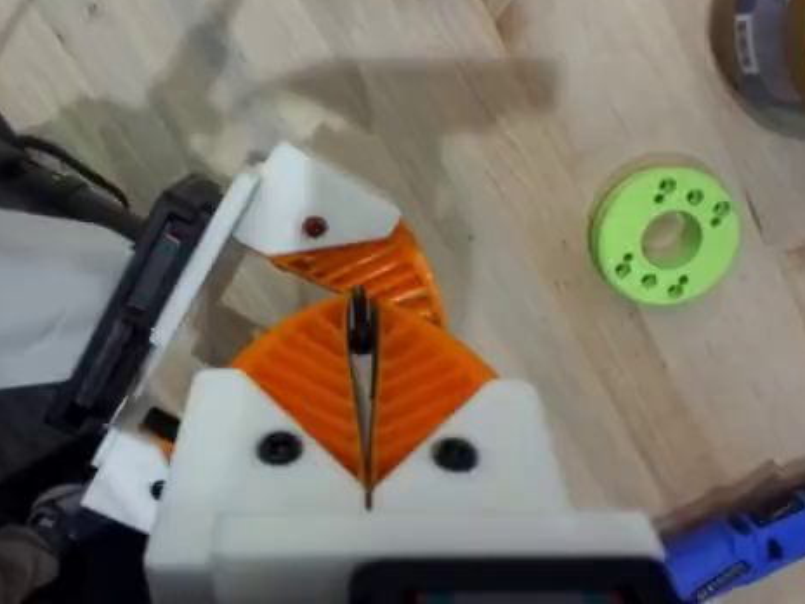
In this image, the depth of the green disc is roughly 41.2 cm.
The real-world width of the green disc is close to 9.0 cm.
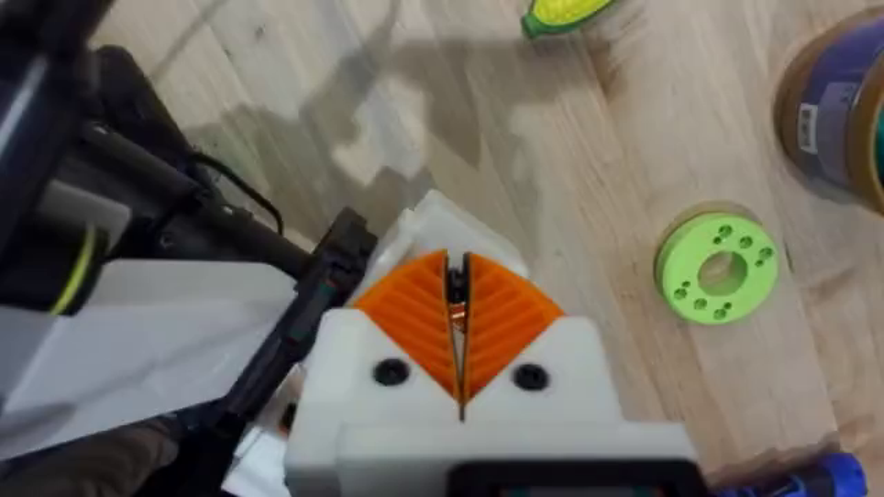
In this image, the depth of the small dark screw @ (391, 370) is roughly 14.5 cm.
